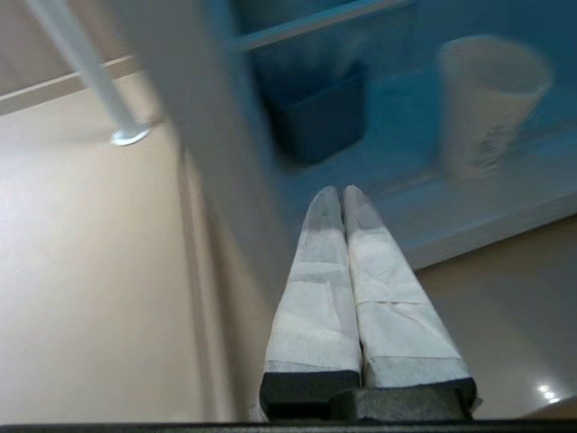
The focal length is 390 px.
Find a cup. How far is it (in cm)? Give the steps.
Pixel: (487, 108)
Opposite edges: (494, 35), (499, 163)
Span in the image = √((499 - 494)² + (163 - 35)²) = 128 px
Real span ≈ 10.0 cm
Depth = focal length × real span / span in the image = 390 × 10.0 / 128 = 30.5 cm
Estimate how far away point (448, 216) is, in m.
0.337
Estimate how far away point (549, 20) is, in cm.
37.3
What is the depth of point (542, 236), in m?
0.363
